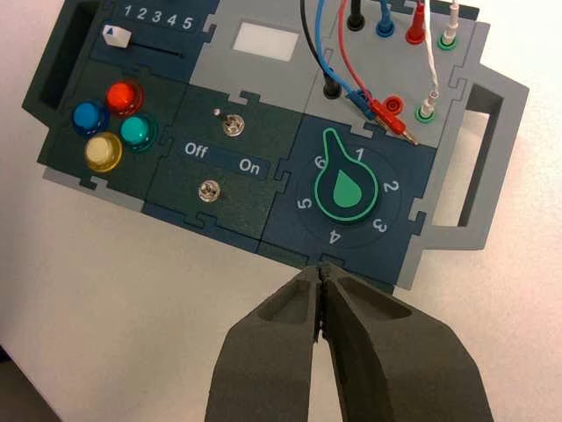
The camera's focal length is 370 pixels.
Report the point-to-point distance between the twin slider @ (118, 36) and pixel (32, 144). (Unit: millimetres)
Straight line: 206 millimeters.
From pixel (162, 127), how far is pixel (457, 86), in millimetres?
Approximately 224 millimeters.
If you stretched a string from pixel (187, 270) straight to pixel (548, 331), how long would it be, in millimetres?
Close to 325 millimeters.
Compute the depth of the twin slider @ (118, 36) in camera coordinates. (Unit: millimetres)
The depth is 312 millimeters.
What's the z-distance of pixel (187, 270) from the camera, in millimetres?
It's 373 millimeters away.
